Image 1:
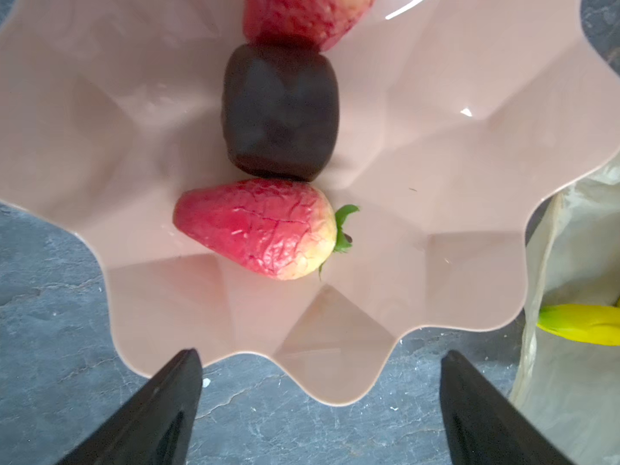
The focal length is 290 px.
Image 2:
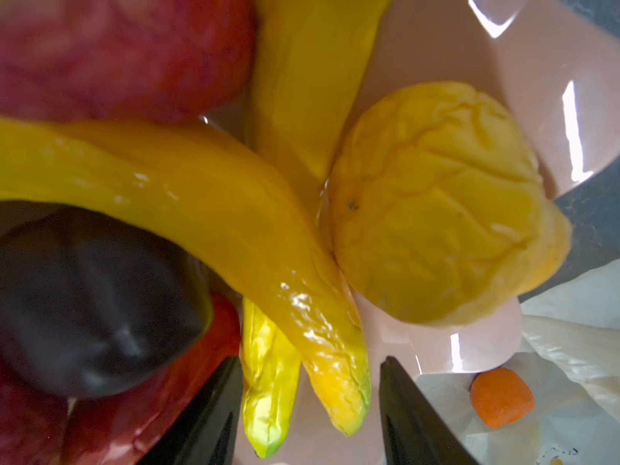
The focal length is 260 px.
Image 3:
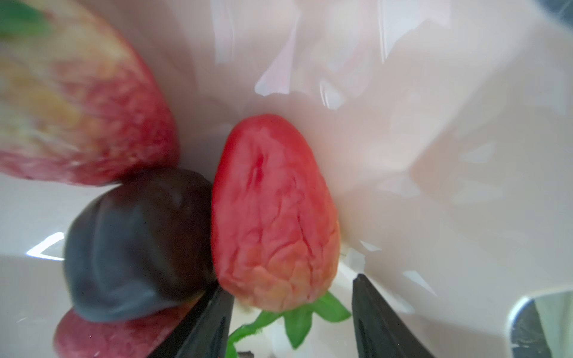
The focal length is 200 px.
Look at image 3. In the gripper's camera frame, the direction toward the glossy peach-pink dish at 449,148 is up.
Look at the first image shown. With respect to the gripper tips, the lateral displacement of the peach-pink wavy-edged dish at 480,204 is 94 mm right.
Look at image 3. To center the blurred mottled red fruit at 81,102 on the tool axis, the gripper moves 53 mm left and 80 mm up.
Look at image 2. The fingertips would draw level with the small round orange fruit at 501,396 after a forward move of 107 mm.
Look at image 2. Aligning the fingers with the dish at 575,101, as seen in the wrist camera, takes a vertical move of 84 mm up.
